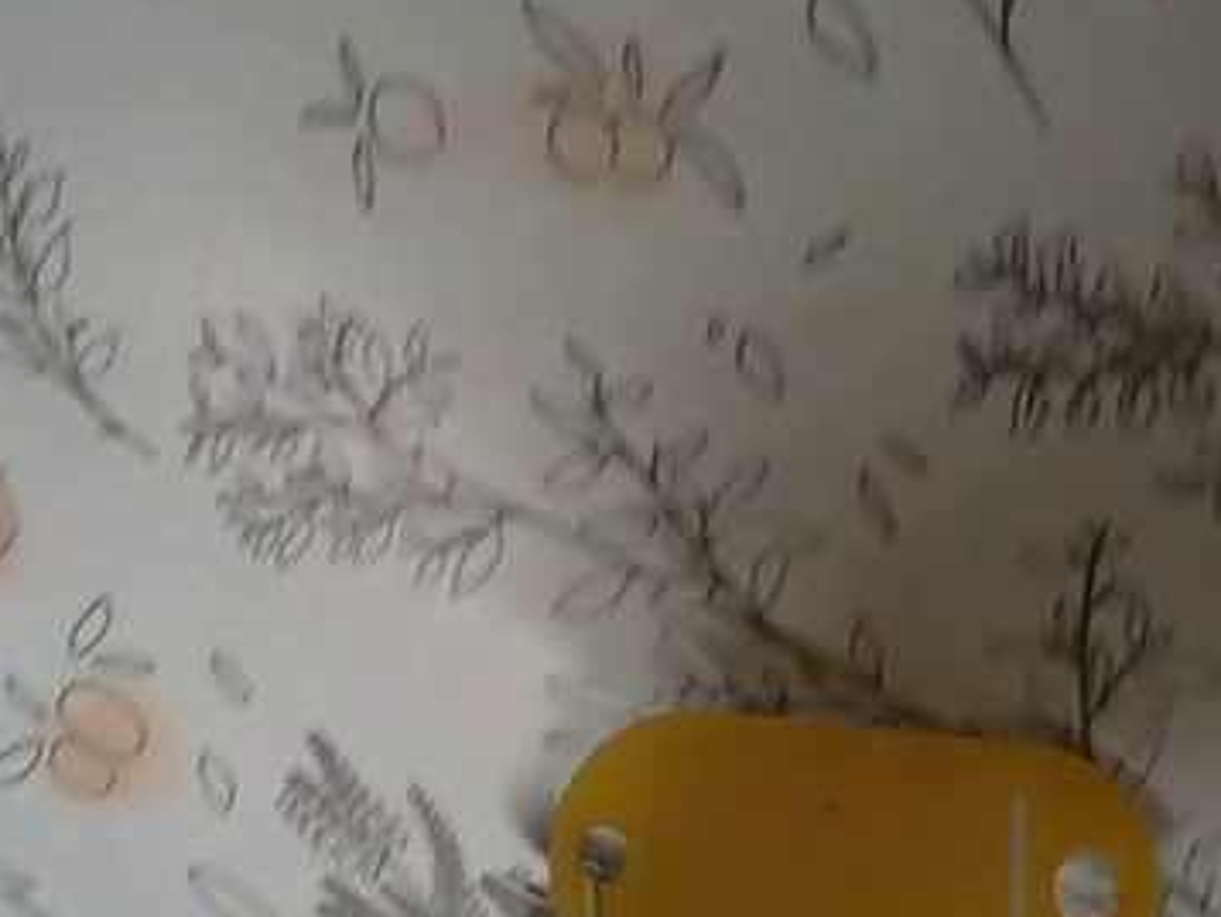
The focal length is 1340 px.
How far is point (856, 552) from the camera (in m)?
0.103
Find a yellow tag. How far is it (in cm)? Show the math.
Location: (880, 877)
Opposite edges: (550, 845), (1156, 904)
Apparent size = √((1156 - 550)² + (904 - 845)²) = 609 px
True size ≈ 5.0 cm
Depth = focal length × true size / apparent size = 1340 × 5.0 / 609 = 11.0 cm
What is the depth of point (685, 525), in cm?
10.5
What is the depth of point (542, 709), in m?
0.115
